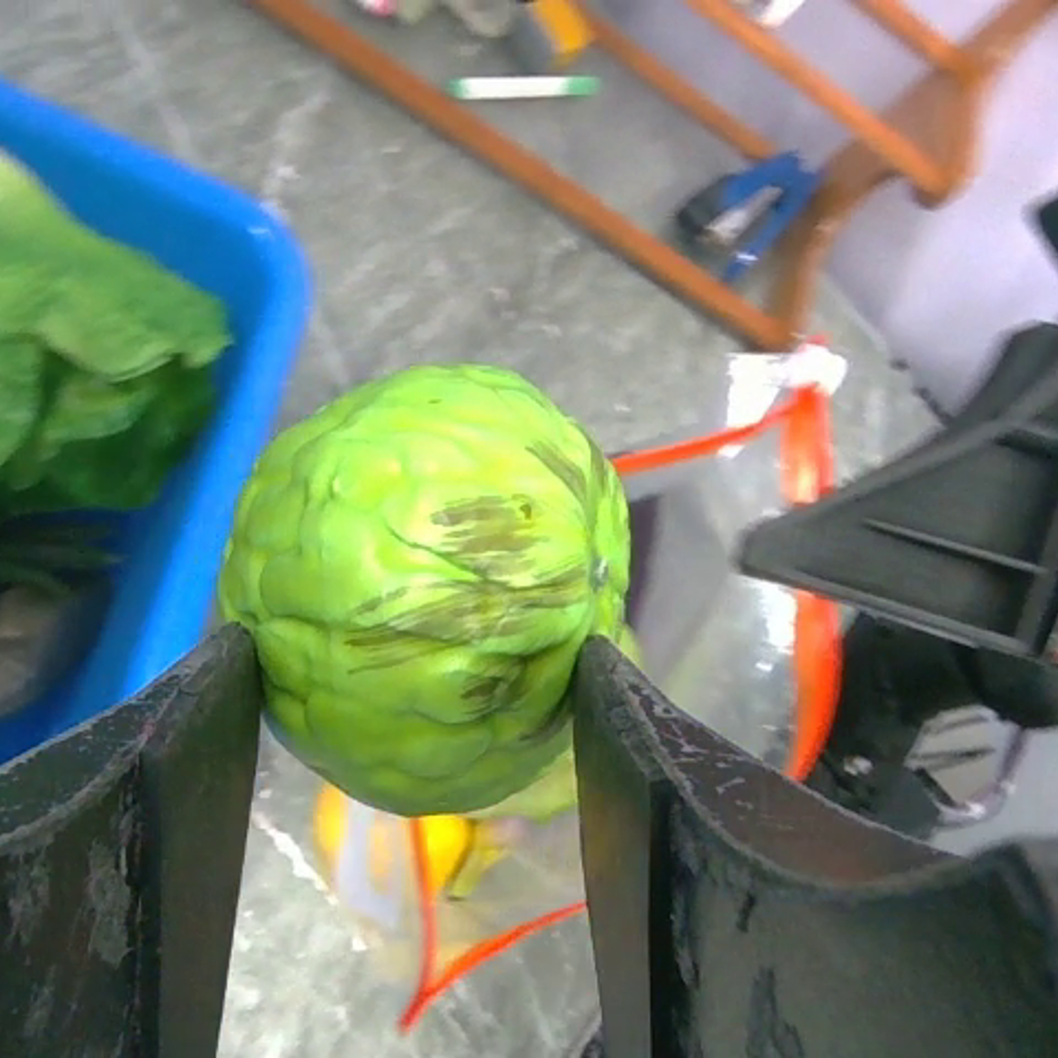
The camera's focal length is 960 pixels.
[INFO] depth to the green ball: 13 cm
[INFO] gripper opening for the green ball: 6 cm
